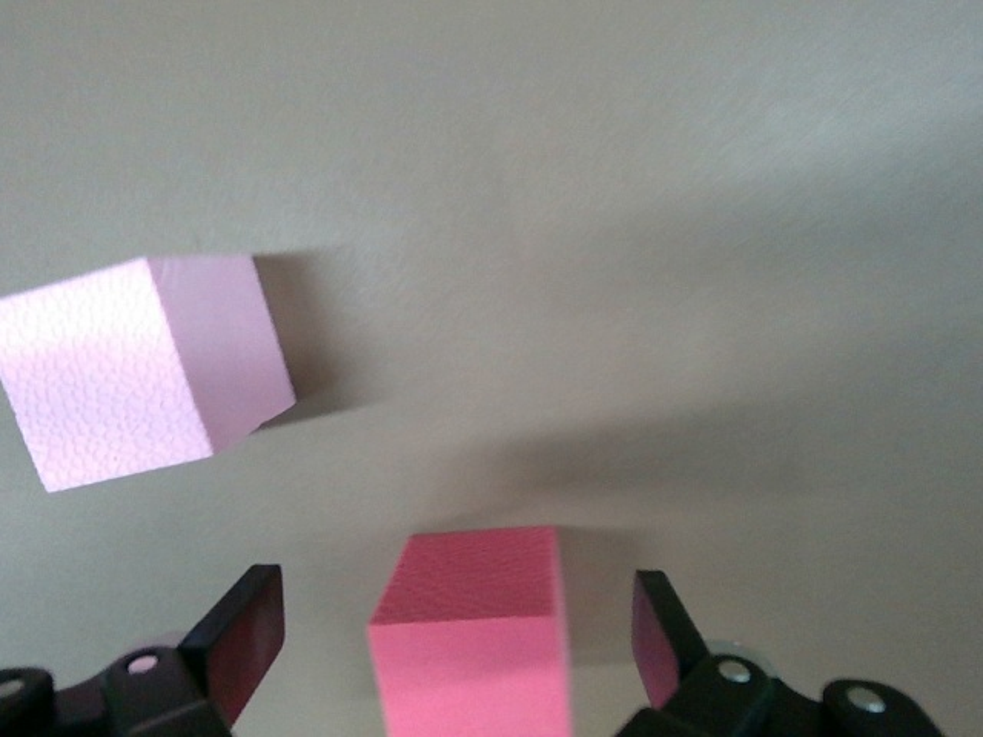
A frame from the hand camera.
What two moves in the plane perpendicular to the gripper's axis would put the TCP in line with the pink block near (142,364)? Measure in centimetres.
Left 9.1 centimetres; up 6.5 centimetres.
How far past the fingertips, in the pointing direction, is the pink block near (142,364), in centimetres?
Around 1.0 centimetres.
